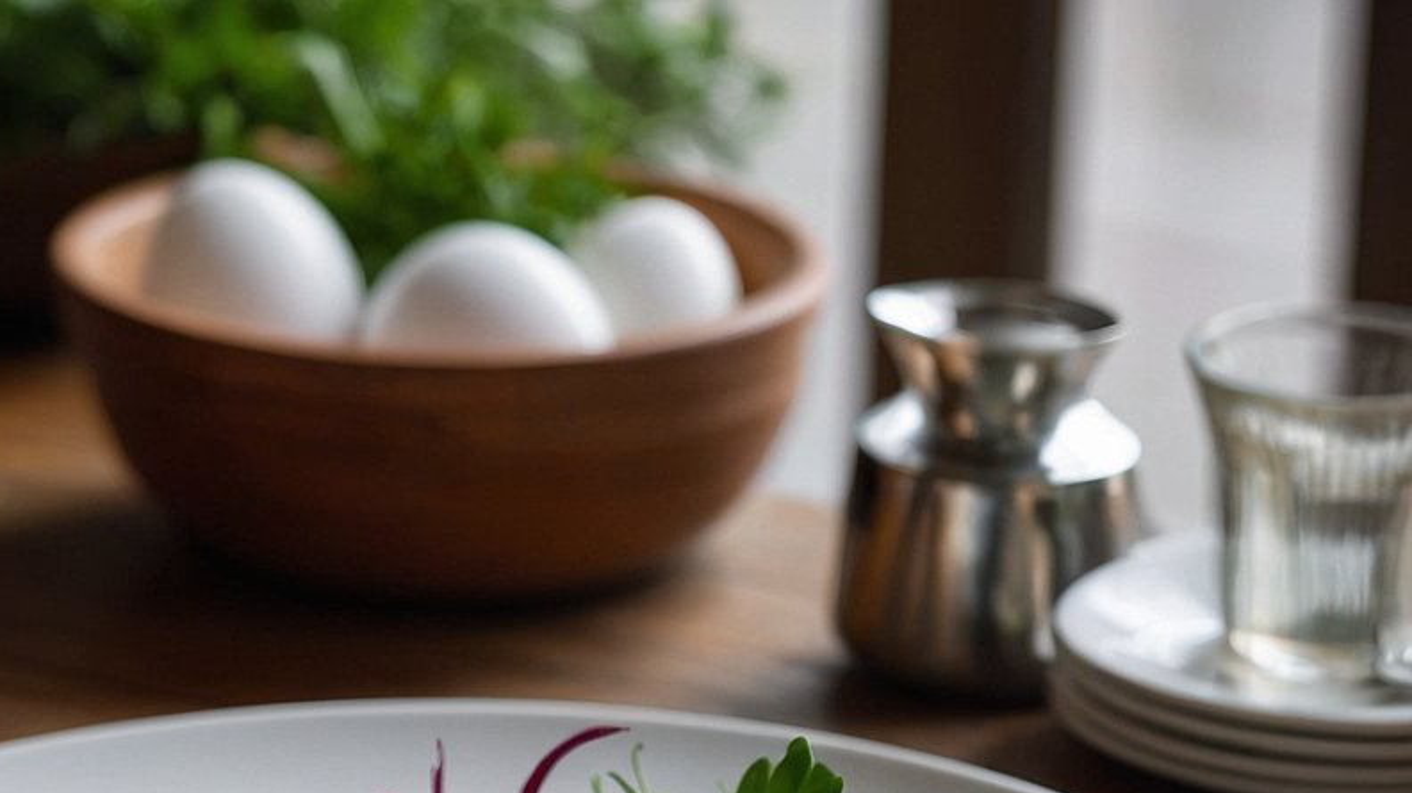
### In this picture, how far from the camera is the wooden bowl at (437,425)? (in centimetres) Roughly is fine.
87cm

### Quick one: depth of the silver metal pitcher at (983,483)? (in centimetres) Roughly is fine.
83cm

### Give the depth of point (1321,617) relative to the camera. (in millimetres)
790mm

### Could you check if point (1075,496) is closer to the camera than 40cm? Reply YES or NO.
NO

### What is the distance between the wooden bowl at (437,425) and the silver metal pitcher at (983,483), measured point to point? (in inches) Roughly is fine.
5in

